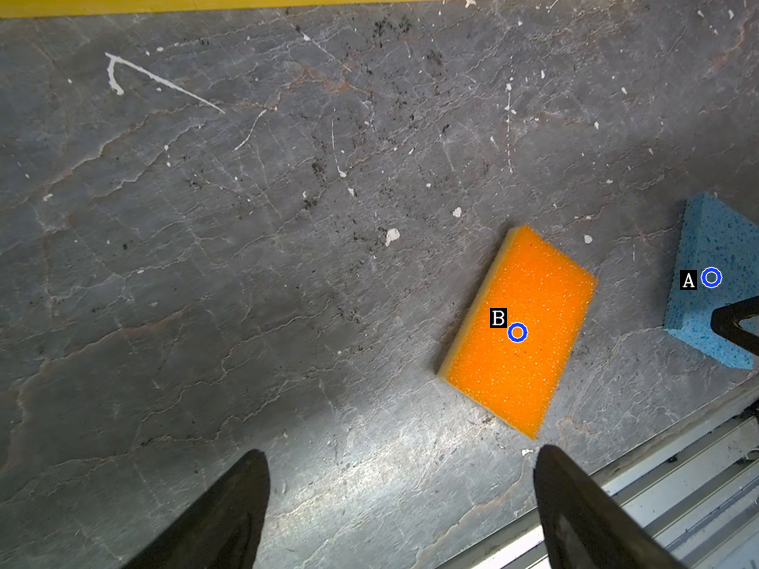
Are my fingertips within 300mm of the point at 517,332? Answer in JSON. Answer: {"value": true}
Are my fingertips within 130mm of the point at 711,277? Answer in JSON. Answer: {"value": false}
